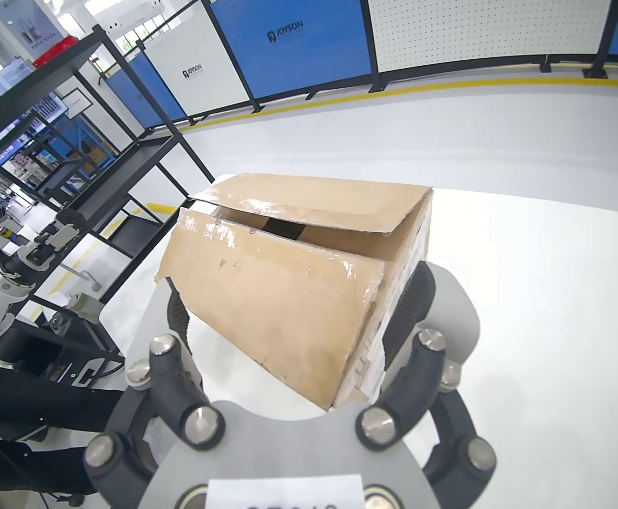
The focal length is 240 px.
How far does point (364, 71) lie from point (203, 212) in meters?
2.136

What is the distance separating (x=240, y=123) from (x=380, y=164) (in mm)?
2032

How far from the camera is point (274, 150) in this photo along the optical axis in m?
2.072

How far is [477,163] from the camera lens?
4.046 ft

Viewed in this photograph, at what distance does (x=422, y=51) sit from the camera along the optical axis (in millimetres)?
1733

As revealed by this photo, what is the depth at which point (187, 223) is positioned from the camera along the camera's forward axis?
36.9cm

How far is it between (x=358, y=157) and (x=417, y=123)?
47.4cm

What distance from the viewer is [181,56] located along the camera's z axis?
2603mm

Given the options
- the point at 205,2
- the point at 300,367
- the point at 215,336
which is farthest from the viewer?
the point at 205,2

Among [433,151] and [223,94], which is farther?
[223,94]

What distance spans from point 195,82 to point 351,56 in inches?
80.23

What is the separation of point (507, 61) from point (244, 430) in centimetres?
247.5

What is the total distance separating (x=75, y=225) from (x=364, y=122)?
74.78 inches

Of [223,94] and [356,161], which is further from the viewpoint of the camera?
[223,94]

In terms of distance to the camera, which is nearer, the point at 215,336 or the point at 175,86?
the point at 215,336

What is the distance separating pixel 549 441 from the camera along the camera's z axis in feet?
0.728

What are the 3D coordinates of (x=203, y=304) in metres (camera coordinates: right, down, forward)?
(-0.125, 0.062, 0.277)

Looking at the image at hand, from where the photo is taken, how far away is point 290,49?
7.009 ft

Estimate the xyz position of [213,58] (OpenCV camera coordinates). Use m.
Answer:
(-1.057, -2.151, 2.479)

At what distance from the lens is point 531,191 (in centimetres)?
103.4

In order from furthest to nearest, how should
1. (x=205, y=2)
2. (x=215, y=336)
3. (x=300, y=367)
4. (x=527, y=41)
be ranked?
(x=205, y=2) > (x=527, y=41) > (x=215, y=336) > (x=300, y=367)

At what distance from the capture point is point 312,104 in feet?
7.800

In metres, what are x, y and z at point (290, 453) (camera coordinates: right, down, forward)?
(-0.005, 0.048, 0.056)
